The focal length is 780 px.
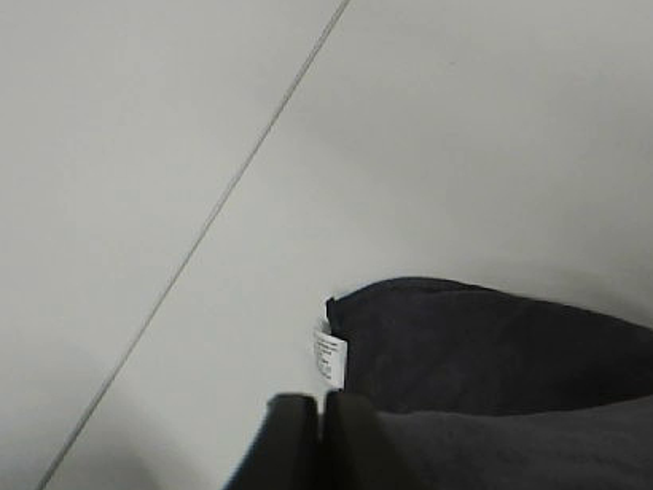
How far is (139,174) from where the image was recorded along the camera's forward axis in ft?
1.820

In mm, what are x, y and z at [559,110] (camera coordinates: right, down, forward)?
(123, -71, 418)

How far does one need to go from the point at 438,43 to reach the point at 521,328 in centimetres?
17.7

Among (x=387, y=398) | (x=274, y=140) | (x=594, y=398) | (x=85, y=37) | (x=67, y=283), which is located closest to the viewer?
(x=594, y=398)

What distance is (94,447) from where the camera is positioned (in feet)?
1.698

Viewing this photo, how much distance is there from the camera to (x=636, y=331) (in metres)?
0.371

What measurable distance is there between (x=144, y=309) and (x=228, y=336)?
0.073 metres

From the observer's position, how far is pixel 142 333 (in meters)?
0.521

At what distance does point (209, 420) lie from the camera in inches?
18.87

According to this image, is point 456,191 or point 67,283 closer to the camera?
point 456,191

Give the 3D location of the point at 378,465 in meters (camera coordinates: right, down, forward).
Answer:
(0.006, 0.026, 0.094)

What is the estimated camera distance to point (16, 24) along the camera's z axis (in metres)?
0.661

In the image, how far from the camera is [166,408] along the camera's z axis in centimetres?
49.7

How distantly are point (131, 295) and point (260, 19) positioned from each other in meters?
0.207

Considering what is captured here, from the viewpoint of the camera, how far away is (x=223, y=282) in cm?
49.8

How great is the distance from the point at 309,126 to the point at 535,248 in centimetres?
16.6

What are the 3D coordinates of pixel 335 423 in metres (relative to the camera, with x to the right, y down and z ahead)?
(0.001, 0.024, 0.106)

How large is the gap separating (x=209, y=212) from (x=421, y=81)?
0.162 meters

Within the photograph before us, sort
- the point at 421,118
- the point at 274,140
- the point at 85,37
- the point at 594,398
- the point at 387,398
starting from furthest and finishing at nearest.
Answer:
the point at 85,37 → the point at 274,140 → the point at 421,118 → the point at 387,398 → the point at 594,398

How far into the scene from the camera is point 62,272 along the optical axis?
1.864ft

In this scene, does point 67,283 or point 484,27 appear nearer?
point 484,27

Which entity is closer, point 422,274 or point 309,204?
point 422,274
